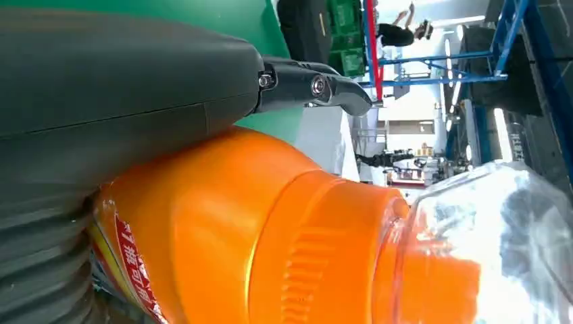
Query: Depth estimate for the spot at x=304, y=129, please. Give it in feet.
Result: Approximately 5.7 feet
